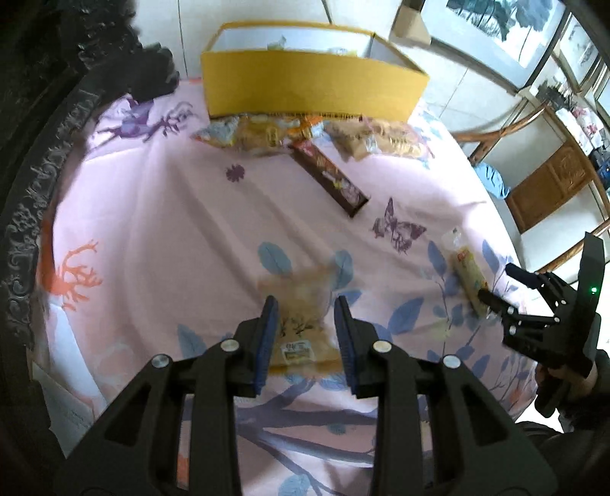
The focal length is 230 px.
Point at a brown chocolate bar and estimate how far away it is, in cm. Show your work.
Location: (308, 155)
Opposite edges: (319, 184), (337, 166)
Apparent size = sqrt((337 - 319)^2 + (184 - 166)^2) = 25 px
Physical size ≈ 3.0 cm
Distance = focal length * physical size / apparent size = 230 * 3.0 / 25 = 27.6 cm
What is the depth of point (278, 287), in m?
0.216
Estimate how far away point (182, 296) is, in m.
0.198
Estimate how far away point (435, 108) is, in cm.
61.6
